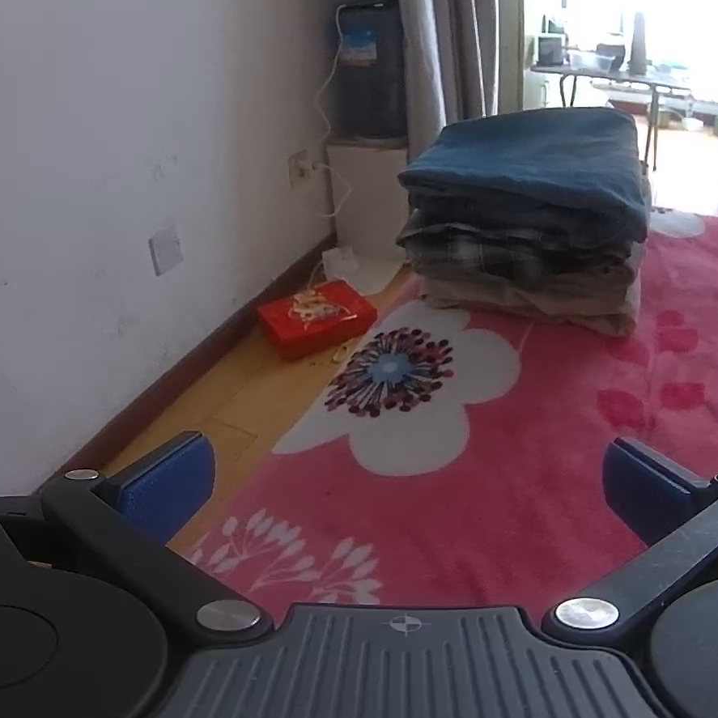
Input: I need the length of the blue garment at pixel x=560, y=172.
Output: 0.251 metres
Input: Quick one: the pink flowered blanket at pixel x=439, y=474 or the red box, which is farther out from the camera?
Output: the red box
Input: How far is it from the blue garment at pixel x=560, y=172 over to the pink flowered blanket at pixel x=439, y=474?
Output: 0.315 metres
